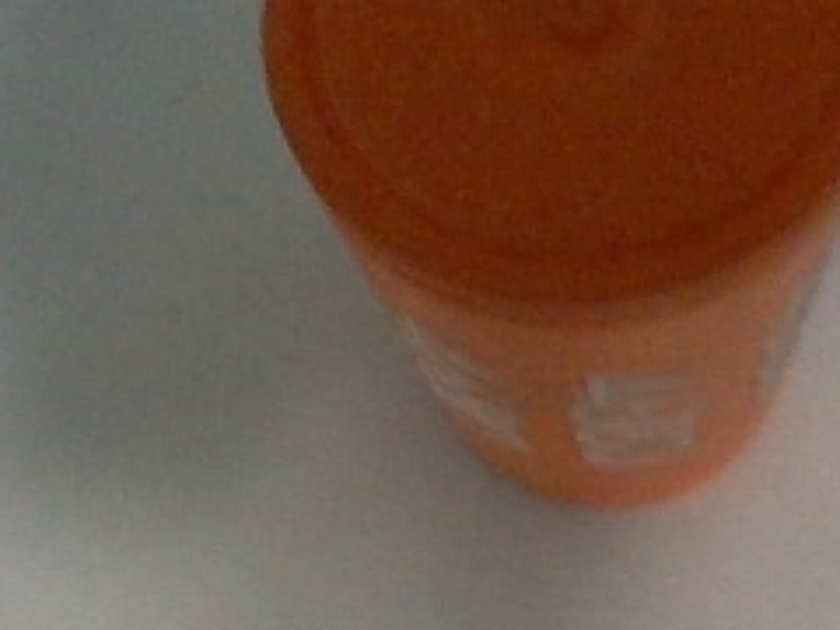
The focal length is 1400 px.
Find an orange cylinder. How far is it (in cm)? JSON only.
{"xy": [579, 8], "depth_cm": 10.1}
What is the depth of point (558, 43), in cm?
10.0
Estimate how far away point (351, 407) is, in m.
0.18
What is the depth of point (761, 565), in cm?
17.1
